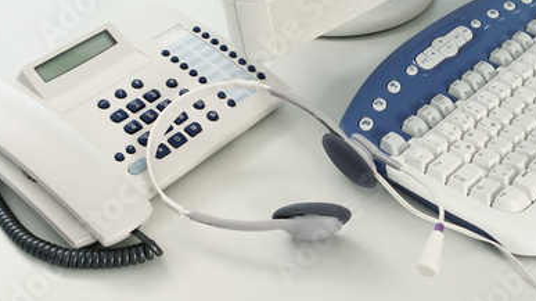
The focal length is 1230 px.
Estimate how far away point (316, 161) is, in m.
0.85
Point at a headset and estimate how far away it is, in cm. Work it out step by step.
Pixel: (299, 212)
Edge pixels: (153, 126), (443, 224)
Apparent size = √((443 - 153)² + (224 - 126)²) = 306 px
True size ≈ 20.1 cm
Distance = focal length · true size / apparent size = 1230 · 20.1 / 306 = 80.8 cm
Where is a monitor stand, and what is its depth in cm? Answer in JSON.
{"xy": [391, 11], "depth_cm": 96.5}
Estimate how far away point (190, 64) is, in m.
0.89
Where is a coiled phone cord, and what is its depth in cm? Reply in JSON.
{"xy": [51, 248], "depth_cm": 79.4}
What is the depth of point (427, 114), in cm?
83.6
